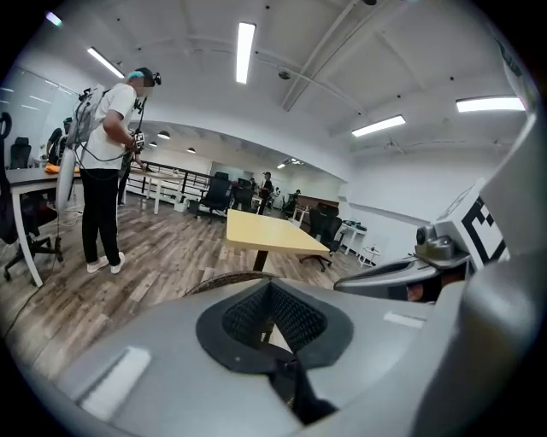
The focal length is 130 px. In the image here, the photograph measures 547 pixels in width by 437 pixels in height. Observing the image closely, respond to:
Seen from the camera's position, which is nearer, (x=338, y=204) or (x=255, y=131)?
(x=255, y=131)

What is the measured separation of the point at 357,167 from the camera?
378.7cm

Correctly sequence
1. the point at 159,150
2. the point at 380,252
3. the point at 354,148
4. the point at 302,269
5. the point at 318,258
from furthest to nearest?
the point at 159,150
the point at 354,148
the point at 380,252
the point at 318,258
the point at 302,269

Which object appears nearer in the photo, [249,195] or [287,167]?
[249,195]

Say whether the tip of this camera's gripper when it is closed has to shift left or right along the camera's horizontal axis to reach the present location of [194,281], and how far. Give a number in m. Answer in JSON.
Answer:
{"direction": "left", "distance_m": 0.741}

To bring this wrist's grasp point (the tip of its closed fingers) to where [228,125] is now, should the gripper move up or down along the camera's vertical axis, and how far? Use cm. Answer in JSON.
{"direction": "up", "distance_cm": 237.5}

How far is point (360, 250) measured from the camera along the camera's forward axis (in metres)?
3.276

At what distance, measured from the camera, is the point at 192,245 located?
5.304 feet

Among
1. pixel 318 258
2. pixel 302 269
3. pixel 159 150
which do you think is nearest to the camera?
pixel 302 269

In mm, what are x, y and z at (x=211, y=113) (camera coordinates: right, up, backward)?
(-1502, 2641, -2612)

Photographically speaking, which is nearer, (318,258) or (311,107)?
(318,258)

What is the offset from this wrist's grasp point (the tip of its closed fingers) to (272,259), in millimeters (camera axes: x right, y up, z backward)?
(23, -635, -1867)

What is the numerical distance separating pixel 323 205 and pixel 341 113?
107.87 inches

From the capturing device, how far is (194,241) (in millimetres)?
1721

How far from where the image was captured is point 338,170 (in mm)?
3770

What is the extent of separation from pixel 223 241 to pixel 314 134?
378.1cm

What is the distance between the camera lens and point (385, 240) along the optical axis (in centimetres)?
260.8

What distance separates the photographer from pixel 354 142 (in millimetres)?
3429

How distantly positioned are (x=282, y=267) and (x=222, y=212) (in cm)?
235.8

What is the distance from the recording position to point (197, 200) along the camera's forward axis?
3.111 m

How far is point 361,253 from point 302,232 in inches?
125.47

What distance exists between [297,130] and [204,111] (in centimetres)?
256.8

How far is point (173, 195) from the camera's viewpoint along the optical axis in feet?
9.775

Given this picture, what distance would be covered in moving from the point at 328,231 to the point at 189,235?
2.129 m

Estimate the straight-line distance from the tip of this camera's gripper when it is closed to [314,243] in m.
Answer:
0.750

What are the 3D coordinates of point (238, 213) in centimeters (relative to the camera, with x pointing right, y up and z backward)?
(-24.9, 1.6, -100.8)

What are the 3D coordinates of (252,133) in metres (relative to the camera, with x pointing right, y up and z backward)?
(-0.457, 2.142, -2.999)
